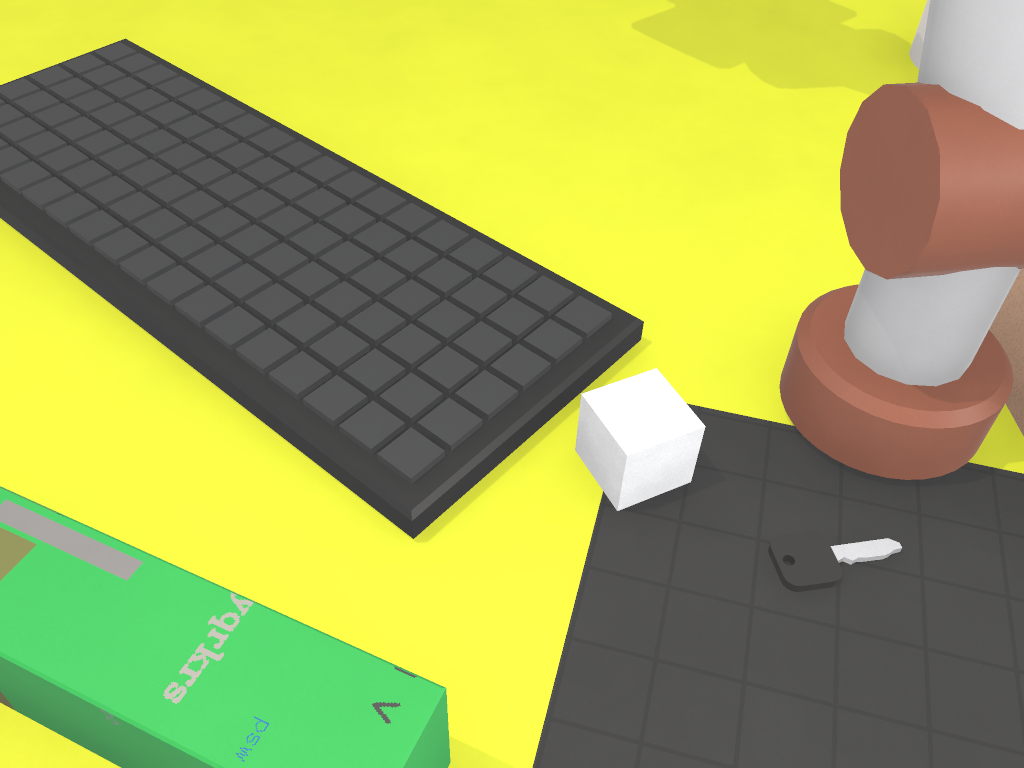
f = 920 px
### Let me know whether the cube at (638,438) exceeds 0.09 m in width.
No

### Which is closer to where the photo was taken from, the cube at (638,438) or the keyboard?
The cube

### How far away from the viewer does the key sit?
0.301 m

